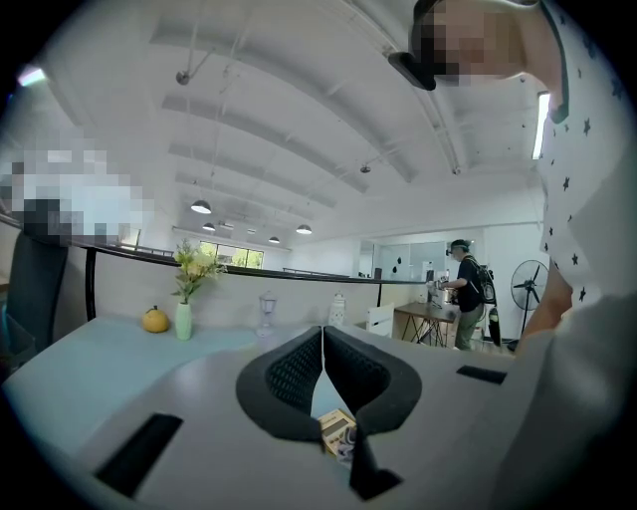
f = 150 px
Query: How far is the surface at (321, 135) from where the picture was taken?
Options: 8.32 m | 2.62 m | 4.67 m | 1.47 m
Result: 2.62 m
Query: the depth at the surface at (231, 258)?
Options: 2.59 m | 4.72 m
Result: 4.72 m
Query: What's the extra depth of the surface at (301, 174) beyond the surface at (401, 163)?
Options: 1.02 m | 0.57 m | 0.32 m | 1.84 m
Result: 1.02 m
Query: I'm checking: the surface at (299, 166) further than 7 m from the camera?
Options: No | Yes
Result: No
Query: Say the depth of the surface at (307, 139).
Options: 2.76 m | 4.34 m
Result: 2.76 m
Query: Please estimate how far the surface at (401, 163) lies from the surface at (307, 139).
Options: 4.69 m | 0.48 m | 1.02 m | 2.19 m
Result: 2.19 m
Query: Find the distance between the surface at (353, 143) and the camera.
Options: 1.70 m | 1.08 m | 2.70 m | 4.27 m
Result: 2.70 m
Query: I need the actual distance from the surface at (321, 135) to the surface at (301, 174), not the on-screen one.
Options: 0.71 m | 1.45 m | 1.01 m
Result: 1.45 m
